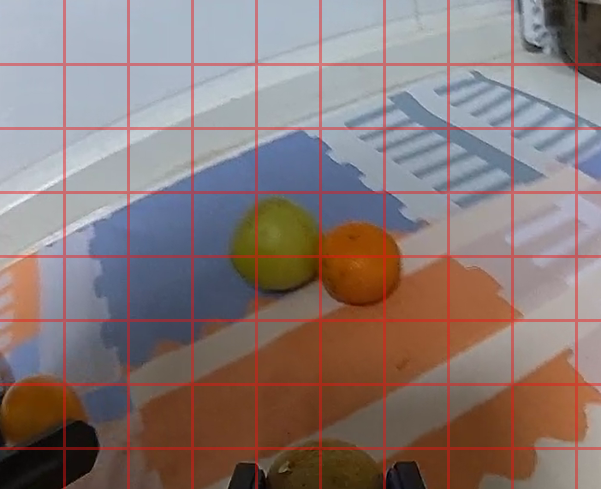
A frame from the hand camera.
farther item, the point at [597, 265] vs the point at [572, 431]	the point at [597, 265]
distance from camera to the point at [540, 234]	270 millimetres
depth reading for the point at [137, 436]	223 millimetres
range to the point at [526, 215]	286 millimetres
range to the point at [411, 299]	253 millimetres
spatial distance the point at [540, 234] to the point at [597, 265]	39 millimetres
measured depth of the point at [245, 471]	106 millimetres
